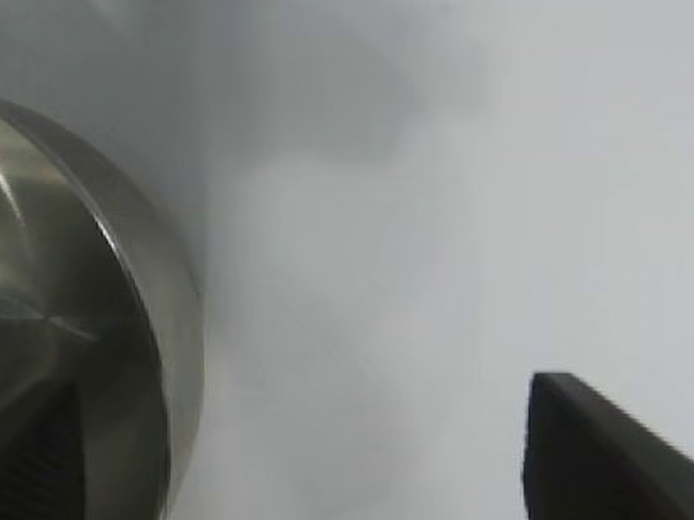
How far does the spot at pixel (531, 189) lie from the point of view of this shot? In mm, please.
~273 millimeters
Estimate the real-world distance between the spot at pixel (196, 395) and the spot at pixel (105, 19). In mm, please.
~134 millimeters
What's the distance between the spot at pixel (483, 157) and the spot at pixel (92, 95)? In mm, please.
~137 millimeters
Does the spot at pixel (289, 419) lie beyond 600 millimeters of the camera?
No
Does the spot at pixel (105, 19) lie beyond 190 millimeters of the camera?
Yes
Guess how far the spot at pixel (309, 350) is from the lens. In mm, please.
~293 millimeters
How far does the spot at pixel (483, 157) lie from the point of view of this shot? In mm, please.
~275 millimeters
